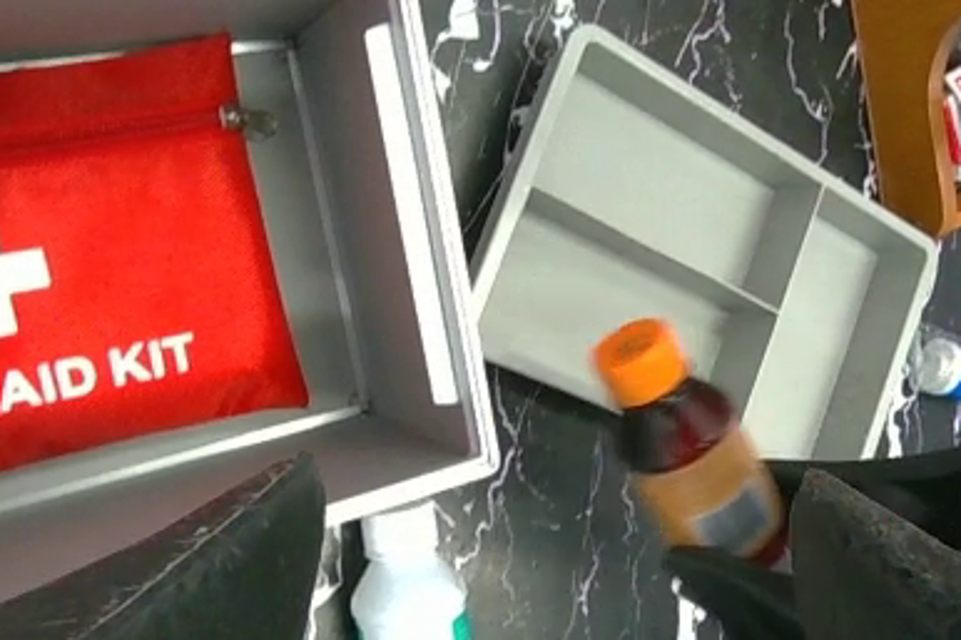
How far should I advance the hand so its fingertips are level with the shallow grey divided tray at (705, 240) (centimeters)? Tell me briefly. Looks like 26.6cm.
The shallow grey divided tray sideways from the fingers: how far (centimeters)? Tell me briefly. For the shallow grey divided tray: 6.9cm right.
